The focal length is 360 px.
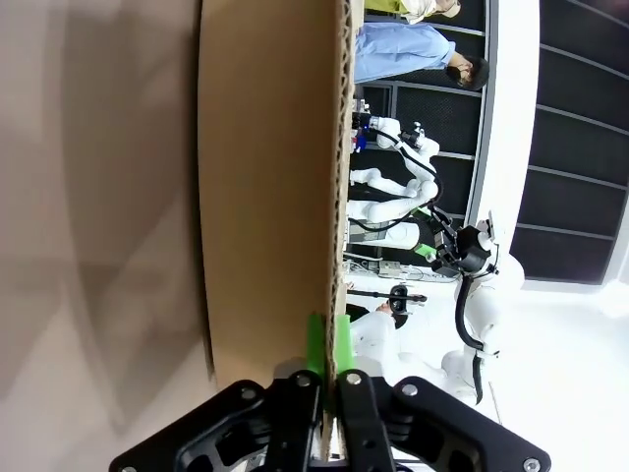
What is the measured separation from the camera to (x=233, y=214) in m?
0.210

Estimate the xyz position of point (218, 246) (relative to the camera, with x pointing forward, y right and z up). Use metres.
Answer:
(0.222, -0.061, -0.003)

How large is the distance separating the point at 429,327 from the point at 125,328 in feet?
15.359

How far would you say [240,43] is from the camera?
0.576 ft

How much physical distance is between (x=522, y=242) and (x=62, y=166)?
559.5cm

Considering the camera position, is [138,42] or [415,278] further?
[415,278]

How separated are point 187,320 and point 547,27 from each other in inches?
207.76

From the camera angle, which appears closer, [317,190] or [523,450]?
[523,450]

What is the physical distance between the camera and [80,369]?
13.2 cm

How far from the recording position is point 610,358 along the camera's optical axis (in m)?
3.346

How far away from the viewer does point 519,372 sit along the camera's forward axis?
343.7cm

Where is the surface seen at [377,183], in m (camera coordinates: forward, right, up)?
(2.796, 0.509, 0.463)

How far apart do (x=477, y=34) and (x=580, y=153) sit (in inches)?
87.99

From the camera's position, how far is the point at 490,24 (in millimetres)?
3525

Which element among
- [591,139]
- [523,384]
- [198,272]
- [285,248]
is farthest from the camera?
[591,139]

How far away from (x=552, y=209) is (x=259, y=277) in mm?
5504

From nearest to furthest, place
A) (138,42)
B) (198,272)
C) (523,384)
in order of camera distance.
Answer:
(138,42), (198,272), (523,384)

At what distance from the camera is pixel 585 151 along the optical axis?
12.957 ft

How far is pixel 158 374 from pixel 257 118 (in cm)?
16.7

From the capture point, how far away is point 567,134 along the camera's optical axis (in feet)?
12.811

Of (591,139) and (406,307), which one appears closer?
(406,307)

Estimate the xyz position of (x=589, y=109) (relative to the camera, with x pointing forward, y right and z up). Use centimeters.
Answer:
(369.3, 386.9, 185.2)

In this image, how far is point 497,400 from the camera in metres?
3.127
